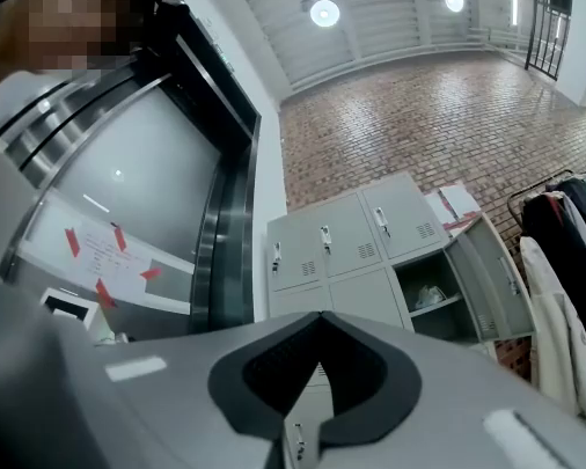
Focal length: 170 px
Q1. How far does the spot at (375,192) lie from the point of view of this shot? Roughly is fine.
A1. Approximately 33 in

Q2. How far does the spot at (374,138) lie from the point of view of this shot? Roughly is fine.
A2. Approximately 60 in

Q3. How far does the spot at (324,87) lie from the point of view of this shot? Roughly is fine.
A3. Approximately 103 in

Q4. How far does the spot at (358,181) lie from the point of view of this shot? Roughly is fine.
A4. Approximately 56 in

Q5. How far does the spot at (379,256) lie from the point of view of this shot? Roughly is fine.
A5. Approximately 27 in

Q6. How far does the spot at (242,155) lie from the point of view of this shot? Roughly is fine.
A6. Approximately 51 in

